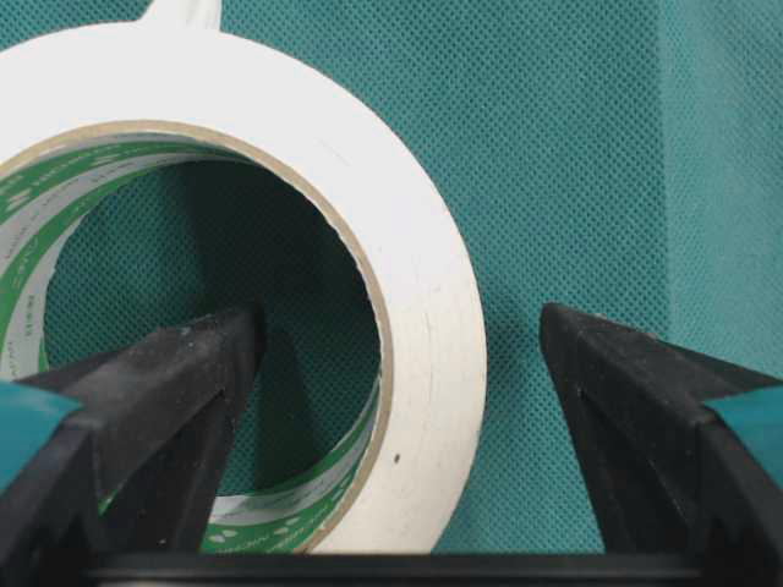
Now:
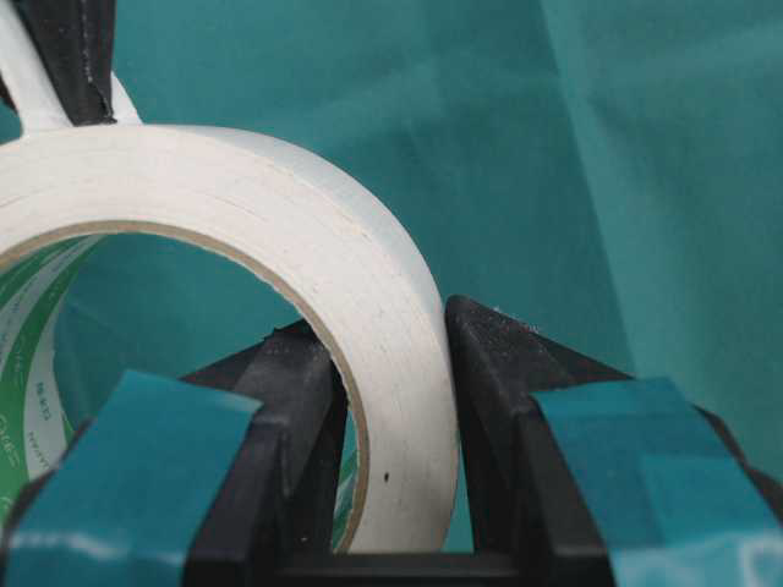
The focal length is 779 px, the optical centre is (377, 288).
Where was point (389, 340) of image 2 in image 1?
moved
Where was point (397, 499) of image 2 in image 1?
moved
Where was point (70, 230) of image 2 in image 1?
moved
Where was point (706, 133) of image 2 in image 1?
out of view
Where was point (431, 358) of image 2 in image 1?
moved
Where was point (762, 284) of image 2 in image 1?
out of view
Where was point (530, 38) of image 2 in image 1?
out of view
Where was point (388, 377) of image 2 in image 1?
moved
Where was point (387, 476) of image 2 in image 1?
moved
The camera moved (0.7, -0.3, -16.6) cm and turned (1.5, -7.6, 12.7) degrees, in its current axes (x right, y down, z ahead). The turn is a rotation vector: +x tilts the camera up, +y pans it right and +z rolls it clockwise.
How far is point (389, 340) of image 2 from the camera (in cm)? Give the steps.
In image 1: it moved, so can't triangulate
Depth by eye: about 12.1 cm
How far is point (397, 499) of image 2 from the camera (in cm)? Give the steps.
In image 1: it moved, so can't triangulate
Depth by eye: about 12.8 cm
